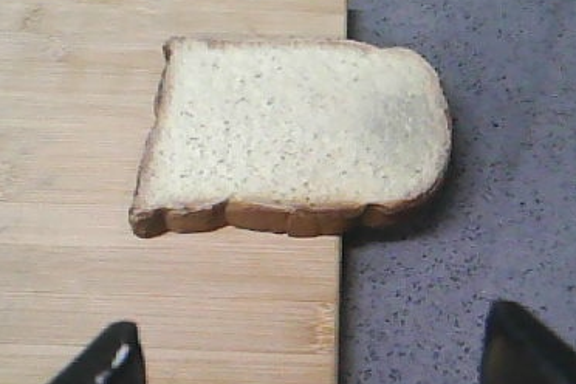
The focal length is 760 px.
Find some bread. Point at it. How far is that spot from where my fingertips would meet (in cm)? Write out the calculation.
Where the fingertips would meet: at (324, 369), depth ≈ 11.7 cm
Bread: at (298, 138), depth ≈ 34.5 cm
Forward = object depth − fingertip depth = 34.5 − 11.7 = 22.8 cm
Right of the fingertips ≈ -0.6 cm
Down from the fingertips ≈ -4.2 cm
Distance = √(forward² + right² + down²) = √(22.8² + (-0.6)² + (-4.2)²) = 23.2 cm
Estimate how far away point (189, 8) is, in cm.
42.6
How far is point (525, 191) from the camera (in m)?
0.364
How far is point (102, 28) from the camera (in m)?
0.417
